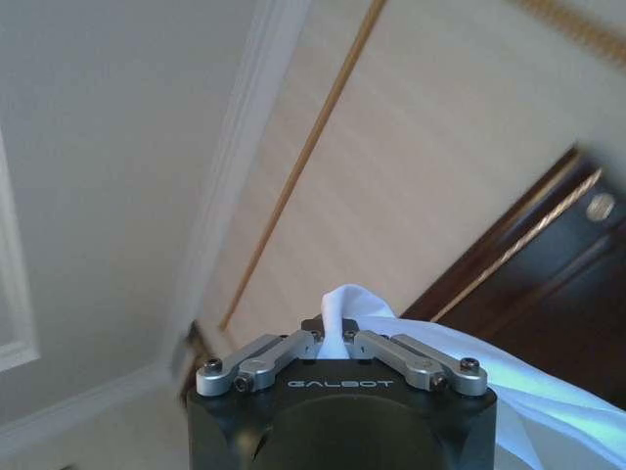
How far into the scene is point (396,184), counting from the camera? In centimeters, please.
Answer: approximately 131.5 cm
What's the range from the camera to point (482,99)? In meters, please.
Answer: approximately 1.077 m
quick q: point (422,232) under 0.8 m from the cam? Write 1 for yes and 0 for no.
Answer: 0
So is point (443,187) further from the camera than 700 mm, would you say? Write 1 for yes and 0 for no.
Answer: 1
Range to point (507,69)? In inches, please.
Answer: approximately 40.1 in
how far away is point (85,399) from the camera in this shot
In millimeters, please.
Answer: approximately 2826 mm
